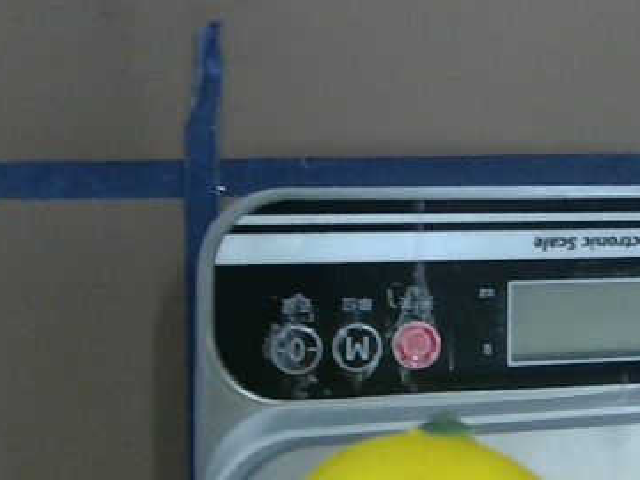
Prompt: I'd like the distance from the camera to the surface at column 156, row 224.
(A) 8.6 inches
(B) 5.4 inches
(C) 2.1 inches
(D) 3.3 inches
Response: A

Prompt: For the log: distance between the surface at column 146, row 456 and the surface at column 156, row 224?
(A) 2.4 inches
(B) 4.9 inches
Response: A

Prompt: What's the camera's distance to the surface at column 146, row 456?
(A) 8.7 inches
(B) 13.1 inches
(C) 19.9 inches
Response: A

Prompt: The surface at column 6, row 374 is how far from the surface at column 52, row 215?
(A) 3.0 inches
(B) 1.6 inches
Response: B

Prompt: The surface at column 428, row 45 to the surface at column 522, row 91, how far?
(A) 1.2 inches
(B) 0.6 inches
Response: A

